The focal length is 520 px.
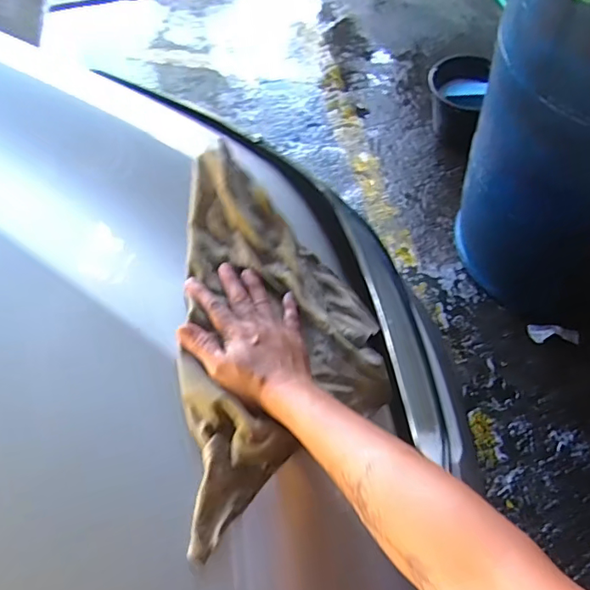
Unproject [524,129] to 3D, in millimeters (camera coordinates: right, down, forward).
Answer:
(502, -359, 1135)

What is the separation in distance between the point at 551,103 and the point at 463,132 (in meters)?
0.810

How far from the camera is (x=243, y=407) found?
504 mm

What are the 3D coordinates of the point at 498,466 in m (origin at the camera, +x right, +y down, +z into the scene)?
(0.524, 0.442, 1.248)

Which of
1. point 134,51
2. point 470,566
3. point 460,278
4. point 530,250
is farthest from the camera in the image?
point 134,51

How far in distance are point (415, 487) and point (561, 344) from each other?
1259 mm

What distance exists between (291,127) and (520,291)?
3.472ft

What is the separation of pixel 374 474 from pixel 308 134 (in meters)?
1.785

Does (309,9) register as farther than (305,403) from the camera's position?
Yes

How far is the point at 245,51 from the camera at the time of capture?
233.9cm

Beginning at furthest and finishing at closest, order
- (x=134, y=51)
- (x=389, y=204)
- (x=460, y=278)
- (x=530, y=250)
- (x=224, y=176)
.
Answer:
(x=134, y=51) → (x=389, y=204) → (x=460, y=278) → (x=530, y=250) → (x=224, y=176)

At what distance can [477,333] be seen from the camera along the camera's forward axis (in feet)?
4.775

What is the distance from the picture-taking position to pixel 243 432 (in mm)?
494

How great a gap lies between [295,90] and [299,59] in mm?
221

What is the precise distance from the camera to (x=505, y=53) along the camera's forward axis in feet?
3.654

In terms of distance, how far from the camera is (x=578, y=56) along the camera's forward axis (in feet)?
3.093

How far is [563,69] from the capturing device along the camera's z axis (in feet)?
3.202

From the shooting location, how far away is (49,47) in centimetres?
228.3

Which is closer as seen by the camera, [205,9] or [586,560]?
[586,560]

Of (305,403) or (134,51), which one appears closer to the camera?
(305,403)

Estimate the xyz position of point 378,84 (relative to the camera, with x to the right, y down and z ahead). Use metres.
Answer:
(0.331, -0.799, 2.101)

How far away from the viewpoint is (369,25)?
2461 millimetres

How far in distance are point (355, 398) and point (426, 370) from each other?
0.203 meters
